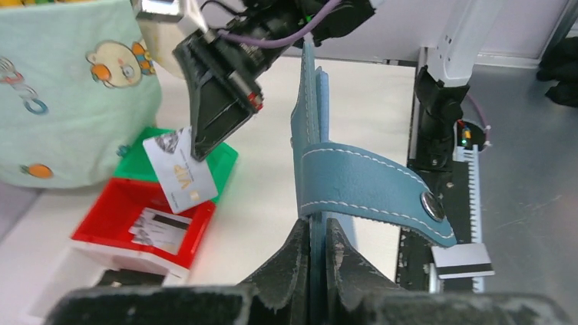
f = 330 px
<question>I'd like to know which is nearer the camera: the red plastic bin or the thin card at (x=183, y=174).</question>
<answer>Looks like the thin card.</answer>
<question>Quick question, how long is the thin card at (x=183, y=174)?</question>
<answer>Roughly 84 millimetres at its longest.</answer>
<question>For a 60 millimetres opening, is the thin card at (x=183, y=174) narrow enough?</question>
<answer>yes</answer>
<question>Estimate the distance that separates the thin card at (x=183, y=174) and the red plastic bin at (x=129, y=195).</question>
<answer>Close to 294 millimetres.</answer>
